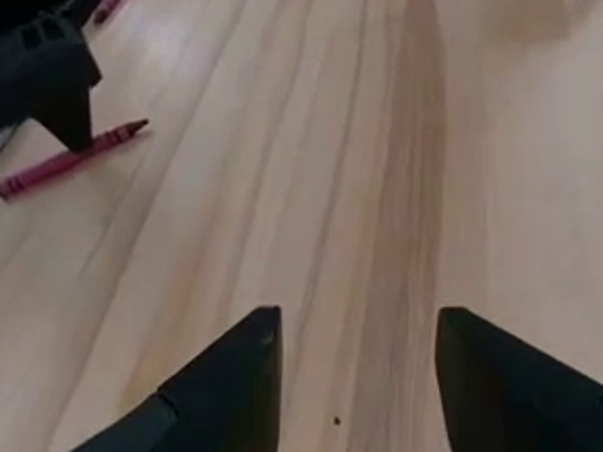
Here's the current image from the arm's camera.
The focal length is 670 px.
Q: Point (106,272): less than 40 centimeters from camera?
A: yes
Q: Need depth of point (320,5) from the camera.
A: 44.8 centimeters
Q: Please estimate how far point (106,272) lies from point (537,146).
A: 20.8 centimeters
